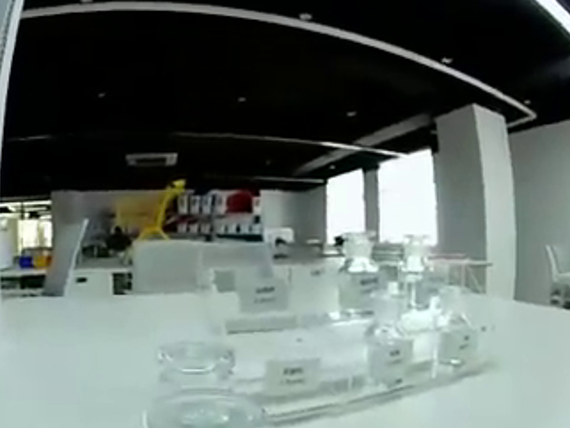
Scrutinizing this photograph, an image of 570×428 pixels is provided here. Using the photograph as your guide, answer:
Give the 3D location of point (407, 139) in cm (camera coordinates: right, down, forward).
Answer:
(188.4, -115.5, 544.1)

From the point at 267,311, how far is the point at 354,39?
3.240 metres

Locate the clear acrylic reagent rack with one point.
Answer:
(350,356)

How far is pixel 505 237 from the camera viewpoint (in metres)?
3.987

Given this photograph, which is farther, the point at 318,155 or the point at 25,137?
the point at 318,155

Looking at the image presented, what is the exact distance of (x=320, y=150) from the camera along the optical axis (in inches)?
229.22

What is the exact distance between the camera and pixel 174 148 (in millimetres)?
5362

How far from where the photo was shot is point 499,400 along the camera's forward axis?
0.940 ft

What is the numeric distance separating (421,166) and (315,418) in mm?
5590

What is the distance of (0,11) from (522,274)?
5.863m

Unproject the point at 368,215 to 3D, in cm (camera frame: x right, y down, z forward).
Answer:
(130.7, 0.2, 578.1)

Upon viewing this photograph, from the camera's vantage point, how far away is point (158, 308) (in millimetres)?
787

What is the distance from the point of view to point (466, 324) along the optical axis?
1.291 ft

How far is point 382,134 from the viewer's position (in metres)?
5.408

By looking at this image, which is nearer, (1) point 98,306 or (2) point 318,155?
(1) point 98,306

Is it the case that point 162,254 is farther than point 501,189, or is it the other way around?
point 501,189

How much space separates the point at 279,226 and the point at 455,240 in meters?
2.625

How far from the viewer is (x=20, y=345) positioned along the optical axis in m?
0.410
